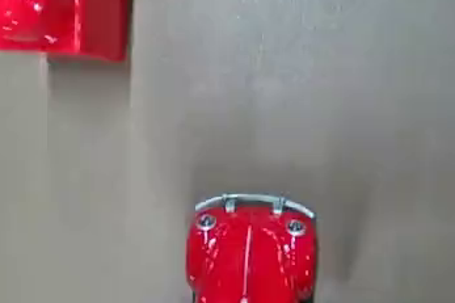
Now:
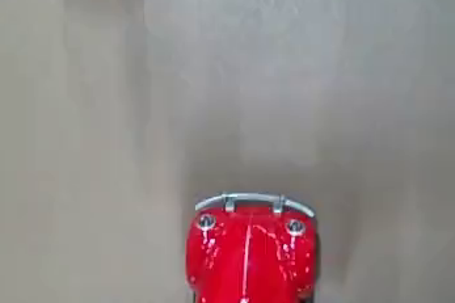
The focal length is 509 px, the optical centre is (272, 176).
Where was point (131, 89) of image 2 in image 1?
[111, 192]
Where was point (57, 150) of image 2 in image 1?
[33, 240]
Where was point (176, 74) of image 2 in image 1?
[155, 183]
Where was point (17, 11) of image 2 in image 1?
[7, 106]
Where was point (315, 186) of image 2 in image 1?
out of view
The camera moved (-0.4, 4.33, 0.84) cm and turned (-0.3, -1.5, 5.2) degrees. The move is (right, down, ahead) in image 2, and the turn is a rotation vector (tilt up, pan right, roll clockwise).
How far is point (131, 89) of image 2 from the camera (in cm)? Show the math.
In image 1: (111, 192)
Lens distortion: small
Corrected for the turn = (111, 192) rotated by (0.3, 1.5, -5.2) degrees = (128, 203)
Parallax in y = 203 - 89 = 114 px
Pixels from centre = 203 - 176 = 27 px
Depth = (focal length · move down - pixels from centre · move ahead) / parallax = (509 · 4.33 - 27 · 0.84) / 114 = (2203.97 - 22.68) / 114 = 2181.29 / 114 = 19.1 cm
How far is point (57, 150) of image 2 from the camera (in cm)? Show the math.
In image 1: (33, 240)
Lens distortion: small
Corrected for the turn = (33, 240) rotated by (0.3, 1.5, -5.2) degrees = (56, 257)
Parallax in y = 257 - 150 = 107 px
Pixels from centre = 257 - 176 = 81 px
Depth = (focal length · move down - pixels from centre · move ahead) / parallax = (509 · 4.33 - 81 · 0.84) / 107 = (2203.97 - 68.04) / 107 = 2135.93 / 107 = 20.0 cm
